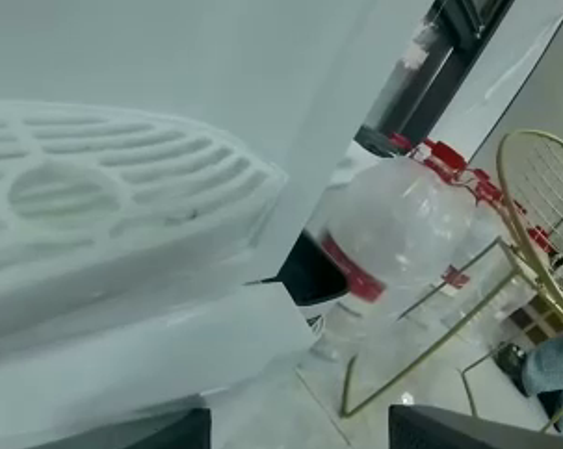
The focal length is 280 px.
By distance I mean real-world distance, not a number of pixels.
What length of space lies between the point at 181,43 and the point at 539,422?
149.1 cm

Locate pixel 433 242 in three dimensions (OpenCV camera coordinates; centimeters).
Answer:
(26.2, 2.4, 44.7)

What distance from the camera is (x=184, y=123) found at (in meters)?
0.086

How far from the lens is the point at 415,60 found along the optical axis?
1186mm

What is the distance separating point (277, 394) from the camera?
484 millimetres

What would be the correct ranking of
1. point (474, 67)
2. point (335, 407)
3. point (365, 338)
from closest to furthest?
point (335, 407)
point (365, 338)
point (474, 67)

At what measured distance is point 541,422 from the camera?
0.695m

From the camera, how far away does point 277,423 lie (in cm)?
42.9

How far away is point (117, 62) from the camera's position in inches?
2.71

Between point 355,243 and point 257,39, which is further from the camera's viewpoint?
point 355,243

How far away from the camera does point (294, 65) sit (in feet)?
0.284

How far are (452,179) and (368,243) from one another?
0.657 feet

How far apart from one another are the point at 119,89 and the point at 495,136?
58.71 inches

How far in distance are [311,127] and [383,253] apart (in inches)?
17.19

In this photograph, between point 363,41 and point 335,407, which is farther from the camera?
point 335,407

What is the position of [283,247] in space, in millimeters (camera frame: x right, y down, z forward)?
(1, 10, 123)

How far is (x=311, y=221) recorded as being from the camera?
63.0 centimetres

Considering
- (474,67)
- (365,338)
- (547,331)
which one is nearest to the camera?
(365,338)

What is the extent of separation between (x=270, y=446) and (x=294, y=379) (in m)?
0.157

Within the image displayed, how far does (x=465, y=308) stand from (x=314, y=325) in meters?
0.801

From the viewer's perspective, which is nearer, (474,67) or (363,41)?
(363,41)

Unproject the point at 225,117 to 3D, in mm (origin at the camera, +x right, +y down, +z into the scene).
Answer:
(-18, -35, 91)

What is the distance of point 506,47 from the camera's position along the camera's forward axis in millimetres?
1015
